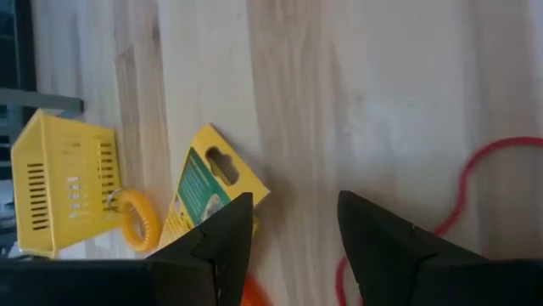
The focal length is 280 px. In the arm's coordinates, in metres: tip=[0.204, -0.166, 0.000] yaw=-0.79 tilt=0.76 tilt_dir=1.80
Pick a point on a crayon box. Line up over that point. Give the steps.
Crayon box: at (208, 189)
Where the gripper would land: (318, 199)
Error right in the picture ≈ -0.056 m
Error up in the picture ≈ 0.002 m
Picture right, in the arm's axes = (cos(yaw), sin(yaw)) = (cos(-0.79), sin(-0.79)) = (0.704, -0.710)
Picture up, in the arm's axes = (-sin(yaw), cos(yaw)) = (0.710, 0.704)
Move = error right × picture right + error up × picture up = -0.056 × (0.704, -0.710) + 0.002 × (0.710, 0.704) = (-0.038, 0.041) m
Goal = tip + move = (0.204, -0.166) + (-0.038, 0.041) = (0.166, -0.125) m
Distance to move = √((-0.038)² + 0.041²) = 0.056 m
Already lined up (within 0.02 m)? 0.056 ≥ 0.02, so no
